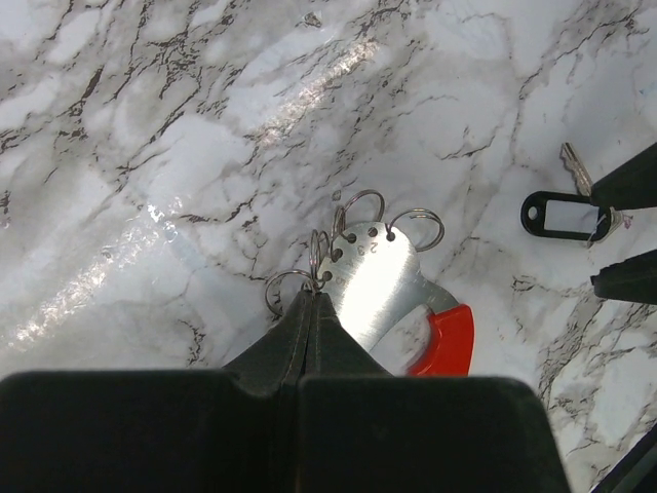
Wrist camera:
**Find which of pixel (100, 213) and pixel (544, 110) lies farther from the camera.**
pixel (544, 110)

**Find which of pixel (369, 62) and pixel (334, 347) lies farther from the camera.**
pixel (369, 62)

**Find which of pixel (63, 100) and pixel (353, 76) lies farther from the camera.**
pixel (353, 76)

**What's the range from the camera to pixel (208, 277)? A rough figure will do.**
approximately 159 mm

